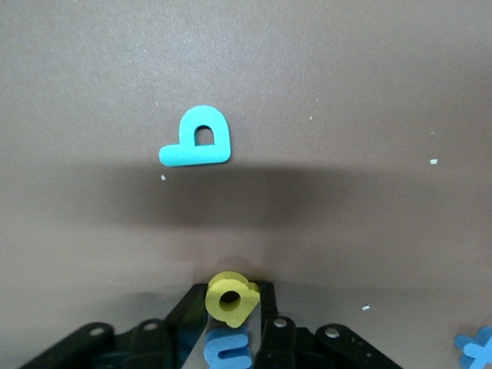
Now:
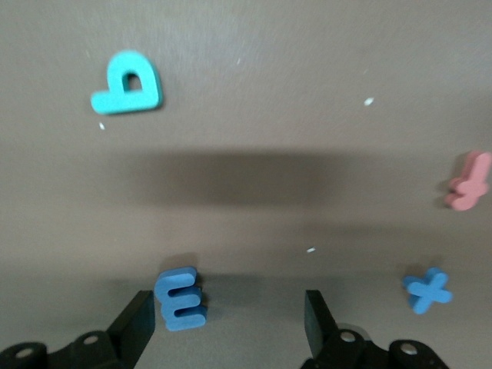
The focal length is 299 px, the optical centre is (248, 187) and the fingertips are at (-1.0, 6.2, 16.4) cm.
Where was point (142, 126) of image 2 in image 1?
[206, 178]
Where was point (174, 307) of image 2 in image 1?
[219, 348]
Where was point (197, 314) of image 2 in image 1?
[243, 356]
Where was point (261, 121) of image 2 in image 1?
[327, 175]
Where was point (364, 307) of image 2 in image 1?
[414, 366]
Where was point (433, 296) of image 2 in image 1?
[487, 358]
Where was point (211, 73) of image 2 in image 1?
[282, 128]
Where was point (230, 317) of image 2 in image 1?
out of view
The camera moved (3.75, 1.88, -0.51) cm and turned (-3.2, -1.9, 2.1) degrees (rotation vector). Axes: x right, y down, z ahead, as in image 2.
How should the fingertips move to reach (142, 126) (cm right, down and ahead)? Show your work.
Match in image 1: (206, 178)
Lens distortion: small
Corrected for the turn = (206, 178) rotated by (3.2, 1.9, -2.1) degrees = (215, 163)
Shift in x = 215 - 142 = 73 px
Pixels from centre = 215 - 248 = -33 px
Depth = (focal length · move right - pixels from centre · move ahead) / shift = (299 · 3.75 - (-33) · (-0.51)) / 73 = (1121.25 - 16.83) / 73 = 1104.42 / 73 = 15.1 cm
Right of the camera = (x - centre x) · depth / focal length = (142 - 248) · 15.1 / 299 = -5.4 cm
Down from the camera = (y - centre y) · depth / focal length = (126 - 187) · 15.1 / 299 = -3.1 cm
Offset = (right, down, depth) - fingertips = (-5.4, -3.1, 15.1) - (-1.0, 6.2, 16.4) = (-4.4, -9.3, -1.3) cm
Would closing now pinch that exact spot? no
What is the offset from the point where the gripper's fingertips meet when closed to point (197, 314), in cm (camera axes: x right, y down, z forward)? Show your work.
Match in image 1: (243, 356)
Lens distortion: small
Corrected for the turn = (243, 356) rotated by (3.2, 1.9, -2.1) degrees = (259, 335)
Shift in x = 259 - 197 = 62 px
Pixels from centre = 259 - 248 = 11 px
Depth = (focal length · move right - pixels from centre · move ahead) / shift = (299 · 3.75 - 11 · (-0.51)) / 62 = (1121.25 - (-5.61)) / 62 = 1126.86 / 62 = 18.2 cm
Right of the camera = (x - centre x) · depth / focal length = (197 - 248) · 18.2 / 299 = -3.1 cm
Down from the camera = (y - centre y) · depth / focal length = (314 - 187) · 18.2 / 299 = 7.7 cm
Offset = (right, down, depth) - fingertips = (-3.1, 7.7, 18.2) - (-1.0, 6.2, 16.4) = (-2.1, 1.5, 1.8) cm
Would closing now pinch that exact spot? no
